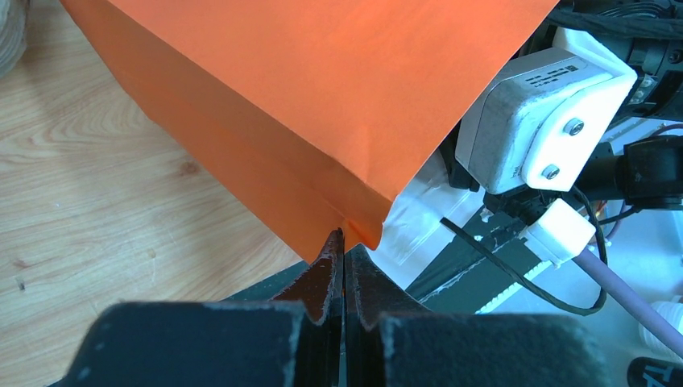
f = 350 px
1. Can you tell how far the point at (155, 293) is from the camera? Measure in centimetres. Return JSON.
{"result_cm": 27.9}
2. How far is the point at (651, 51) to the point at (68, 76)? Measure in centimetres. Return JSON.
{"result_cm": 36.5}
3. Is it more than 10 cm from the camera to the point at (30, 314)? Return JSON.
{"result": true}
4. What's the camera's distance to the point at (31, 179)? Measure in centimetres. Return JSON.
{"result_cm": 24.8}
